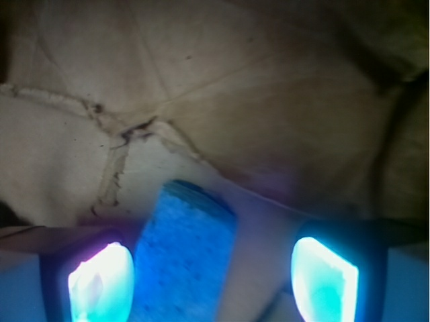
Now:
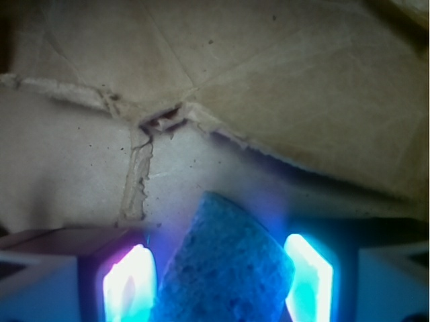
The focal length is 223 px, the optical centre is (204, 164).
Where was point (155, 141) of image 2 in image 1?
[131, 143]
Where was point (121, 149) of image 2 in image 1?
[101, 146]
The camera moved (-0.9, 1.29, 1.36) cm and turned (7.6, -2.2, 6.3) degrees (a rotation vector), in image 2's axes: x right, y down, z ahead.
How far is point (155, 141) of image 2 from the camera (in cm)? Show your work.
Match in image 1: (131, 143)
Lens distortion: small
Without the rotation = (131, 143) rotated by (-7.6, 2.2, -6.3) degrees = (140, 180)
Shift in y = 180 - 141 = 39 px
Pixels from centre = 180 - 164 = 16 px
Depth = (focal length * move down - pixels from centre * move ahead) / shift = (223 * 1.29 - 16 * 1.36) / 39 = (287.67 - 21.76) / 39 = 265.91 / 39 = 6.8 cm
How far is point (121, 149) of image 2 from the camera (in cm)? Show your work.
Match in image 1: (101, 146)
Lens distortion: small
Without the rotation = (101, 146) rotated by (-7.6, 2.2, -6.3) degrees = (111, 186)
Shift in y = 186 - 149 = 37 px
Pixels from centre = 186 - 164 = 22 px
Depth = (focal length * move down - pixels from centre * move ahead) / shift = (223 * 1.29 - 22 * 1.36) / 37 = (287.67 - 29.92) / 37 = 257.75 / 37 = 7.0 cm
